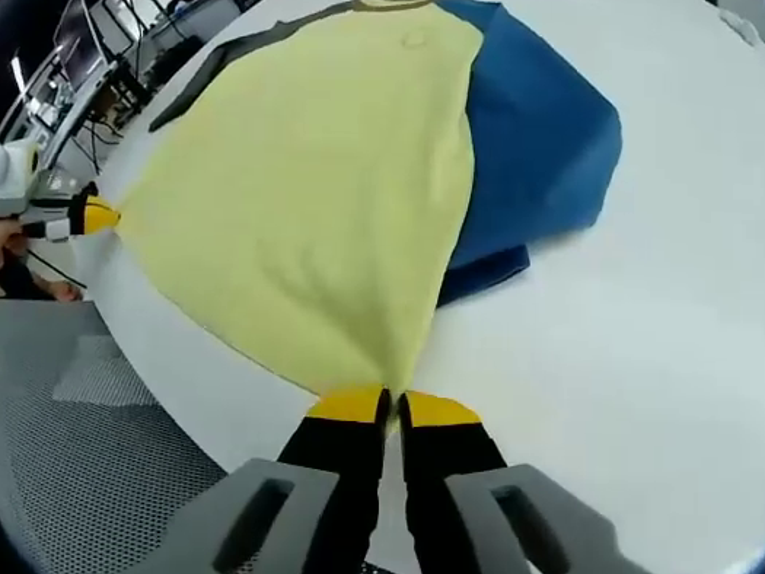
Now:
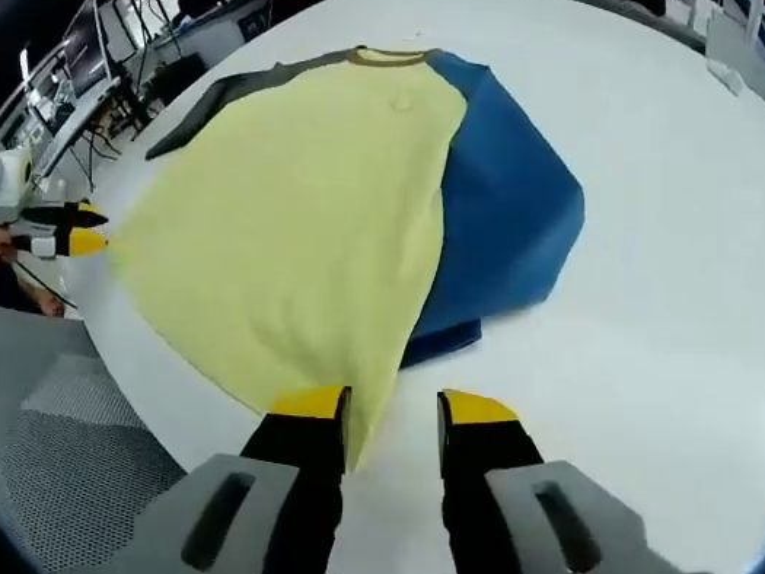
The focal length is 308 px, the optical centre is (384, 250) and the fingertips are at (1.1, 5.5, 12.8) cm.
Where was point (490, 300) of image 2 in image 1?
[533, 224]
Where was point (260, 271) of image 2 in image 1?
[273, 220]
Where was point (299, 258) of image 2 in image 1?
[314, 201]
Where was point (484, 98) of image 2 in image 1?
[500, 30]
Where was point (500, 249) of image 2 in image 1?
[539, 170]
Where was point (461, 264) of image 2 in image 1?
[496, 188]
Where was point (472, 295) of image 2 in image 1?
[513, 220]
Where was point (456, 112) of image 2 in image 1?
[473, 43]
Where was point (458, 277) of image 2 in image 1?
[495, 202]
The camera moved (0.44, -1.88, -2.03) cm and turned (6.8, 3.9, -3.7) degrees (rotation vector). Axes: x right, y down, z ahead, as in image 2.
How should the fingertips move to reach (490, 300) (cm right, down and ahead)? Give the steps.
Same point in image 1: (533, 224)
Lens distortion: too large to triangulate
Estimated depth: about 16.4 cm
Right of the camera: about 6.0 cm
Down from the camera: about 2.8 cm
Offset = (right, down, depth) - fingertips = (6.0, 2.8, 16.4) - (1.1, 5.5, 12.8) = (4.9, -2.7, 3.6) cm
Would the fingertips close on that exact spot? no
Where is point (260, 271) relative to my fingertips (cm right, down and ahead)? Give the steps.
Same point in image 1: (273, 220)
Lens distortion: too large to triangulate
Estimated depth: about 20.9 cm
Right of the camera: about -9.0 cm
Down from the camera: about 1.6 cm
Offset = (right, down, depth) - fingertips = (-9.0, 1.6, 20.9) - (1.1, 5.5, 12.8) = (-10.1, -3.9, 8.1) cm
Would the fingertips close on that exact spot? no
